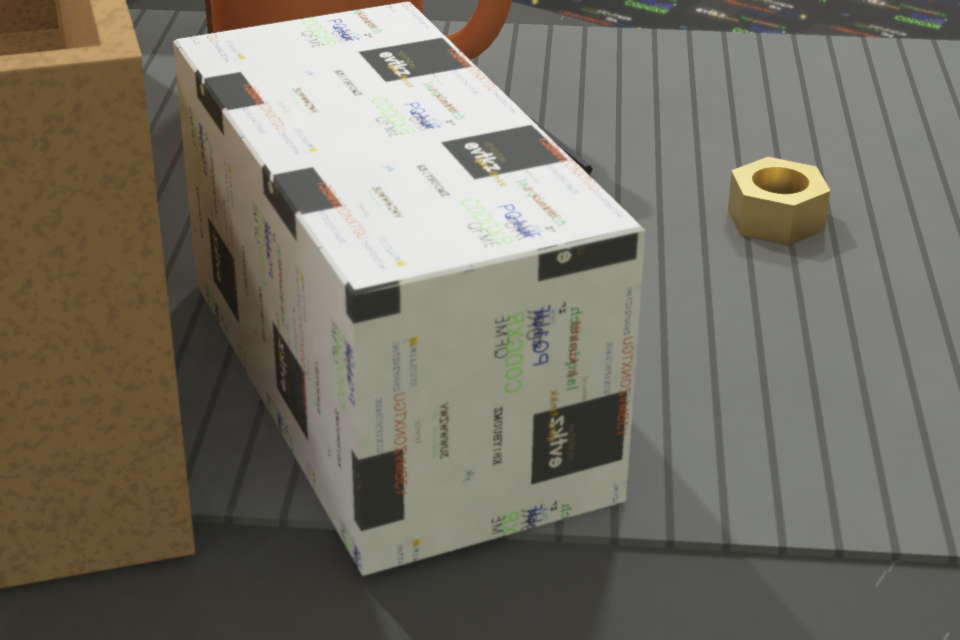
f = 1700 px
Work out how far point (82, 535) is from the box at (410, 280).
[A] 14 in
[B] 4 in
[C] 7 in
B

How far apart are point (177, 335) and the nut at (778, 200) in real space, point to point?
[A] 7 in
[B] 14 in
A

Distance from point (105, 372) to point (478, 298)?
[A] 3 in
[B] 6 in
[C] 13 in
A

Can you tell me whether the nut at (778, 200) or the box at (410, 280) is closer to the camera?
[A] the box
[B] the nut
A

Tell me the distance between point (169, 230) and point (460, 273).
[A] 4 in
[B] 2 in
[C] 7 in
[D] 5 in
C

